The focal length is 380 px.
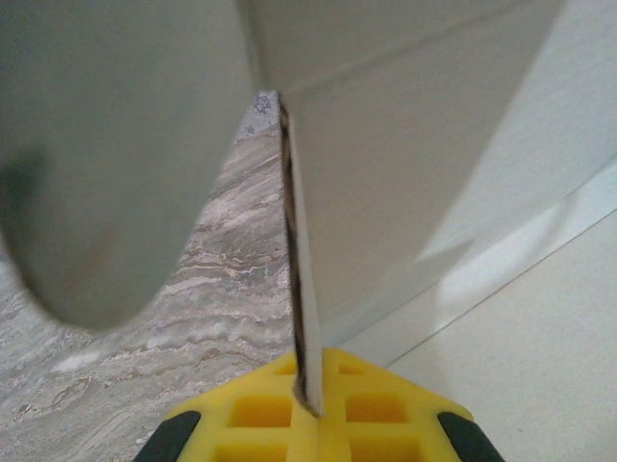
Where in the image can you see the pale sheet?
[405, 173]

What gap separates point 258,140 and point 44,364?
0.336 metres

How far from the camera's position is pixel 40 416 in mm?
208

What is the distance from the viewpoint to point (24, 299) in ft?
1.068

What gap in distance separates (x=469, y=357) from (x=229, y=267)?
170mm

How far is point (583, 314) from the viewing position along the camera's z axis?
0.158 metres

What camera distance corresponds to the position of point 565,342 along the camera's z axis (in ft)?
0.495

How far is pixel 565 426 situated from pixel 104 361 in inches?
9.30

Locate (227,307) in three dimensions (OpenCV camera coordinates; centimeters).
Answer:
(-5.3, 4.7, 23.5)

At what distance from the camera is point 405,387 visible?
0.071 m

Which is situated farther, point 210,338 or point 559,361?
point 210,338

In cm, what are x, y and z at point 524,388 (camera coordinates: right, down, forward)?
(8.0, 5.9, 14.2)

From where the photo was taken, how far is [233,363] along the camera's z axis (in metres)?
0.197

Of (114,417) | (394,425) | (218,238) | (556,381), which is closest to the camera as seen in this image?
(394,425)

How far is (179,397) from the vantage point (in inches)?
7.42

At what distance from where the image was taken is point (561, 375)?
141 millimetres

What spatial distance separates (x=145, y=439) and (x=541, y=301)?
0.634 ft

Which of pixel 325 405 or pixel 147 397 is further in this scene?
pixel 147 397
